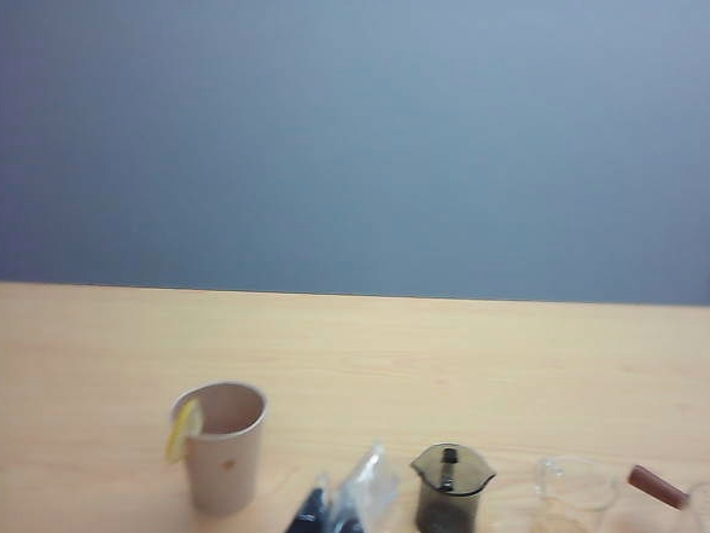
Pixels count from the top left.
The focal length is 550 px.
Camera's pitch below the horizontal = 24°
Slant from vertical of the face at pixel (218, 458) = 8°
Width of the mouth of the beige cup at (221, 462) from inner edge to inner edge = 6.5 centimetres
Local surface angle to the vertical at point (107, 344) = 90°
